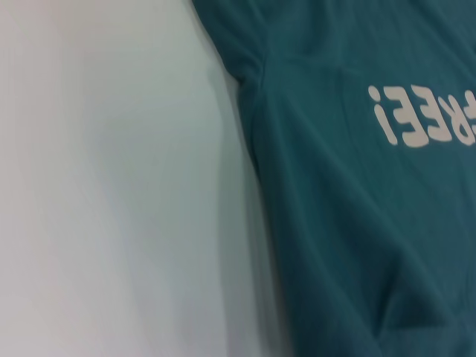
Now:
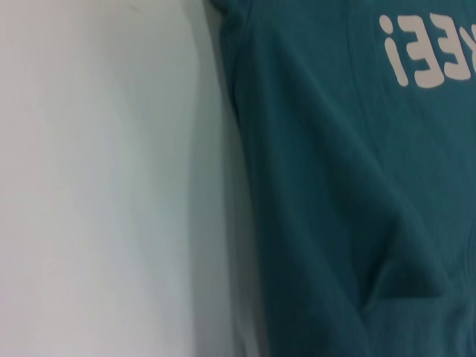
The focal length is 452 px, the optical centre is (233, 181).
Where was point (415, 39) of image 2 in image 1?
[400, 106]
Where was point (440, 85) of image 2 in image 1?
[426, 145]
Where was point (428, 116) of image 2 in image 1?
[417, 170]
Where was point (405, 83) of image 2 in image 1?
[395, 142]
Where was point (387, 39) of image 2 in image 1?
[376, 105]
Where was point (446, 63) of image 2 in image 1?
[429, 126]
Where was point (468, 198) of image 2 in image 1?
[461, 243]
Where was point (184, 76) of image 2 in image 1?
[210, 132]
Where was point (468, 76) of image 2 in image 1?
[450, 138]
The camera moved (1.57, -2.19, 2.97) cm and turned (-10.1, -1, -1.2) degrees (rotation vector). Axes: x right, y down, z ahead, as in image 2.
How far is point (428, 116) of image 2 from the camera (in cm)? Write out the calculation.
In image 1: (417, 170)
Lens distortion: small
Corrected for the turn = (417, 170) rotated by (10.1, 1, 1.2) degrees = (431, 93)
Parallax in y = 93 − 116 = -23 px
Pixels from centre = 93 − 181 = -88 px
Depth = (focal length × move down − pixels from centre × move ahead) / parallax = (452 × (-2.19) − (-88) × 2.97) / (-23) = (-989.88 − (-261.36)) / (-23) = -728.52 / (-23) = 31.7 cm
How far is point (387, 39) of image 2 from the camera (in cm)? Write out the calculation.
In image 1: (376, 105)
Lens distortion: small
Corrected for the turn = (376, 105) rotated by (10.1, 1, 1.2) degrees = (394, 22)
Parallax in y = 22 − 39 = -17 px
Pixels from centre = 22 − 181 = -159 px
Depth = (focal length × move down − pixels from centre × move ahead) / parallax = (452 × (-2.19) − (-159) × 2.97) / (-17) = (-989.88 − (-472.23)) / (-17) = -517.65 / (-17) = 30.4 cm
